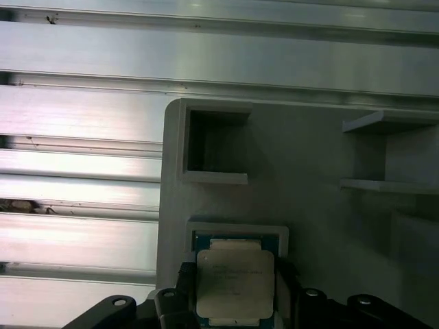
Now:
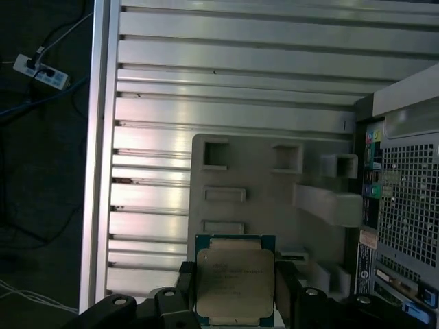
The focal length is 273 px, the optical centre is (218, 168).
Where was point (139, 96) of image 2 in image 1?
[53, 21]
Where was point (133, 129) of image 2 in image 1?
[39, 92]
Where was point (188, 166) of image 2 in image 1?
[156, 175]
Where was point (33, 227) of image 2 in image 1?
out of view
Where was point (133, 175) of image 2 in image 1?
[39, 195]
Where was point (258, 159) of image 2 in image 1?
[315, 158]
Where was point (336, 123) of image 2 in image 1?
out of view
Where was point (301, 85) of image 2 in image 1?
out of view
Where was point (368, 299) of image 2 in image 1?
on the gripper
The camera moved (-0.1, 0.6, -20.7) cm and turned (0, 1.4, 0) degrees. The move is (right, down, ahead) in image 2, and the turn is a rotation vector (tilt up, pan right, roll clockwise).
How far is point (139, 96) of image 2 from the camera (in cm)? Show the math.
Same point in image 1: (53, 21)
Lens distortion: small
Without the rotation = (53, 21) rotated by (0, -1.4, 0) degrees = (44, 19)
Disparity in x = 44 - 139 = -95 px
Pixels from centre = 44 - 218 = -174 px
Depth = (focal length * move right - pixels from centre * move ahead) / disparity = (273 * (-0.1) - (-174) * (-20.7)) / (-95) = (-27.3 - 3601.8) / (-95) = -3629.1 / (-95) = 38.2 cm
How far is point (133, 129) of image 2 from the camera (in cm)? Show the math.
Same point in image 1: (39, 92)
Lens distortion: small
Without the rotation = (39, 92) rotated by (0, -1.4, 0) degrees = (29, 91)
Disparity in x = 29 - 133 = -104 px
Pixels from centre = 29 - 218 = -189 px
Depth = (focal length * move right - pixels from centre * move ahead) / disparity = (273 * (-0.1) - (-189) * (-20.7)) / (-104) = (-27.3 - 3912.3) / (-104) = -3939.6 / (-104) = 37.9 cm
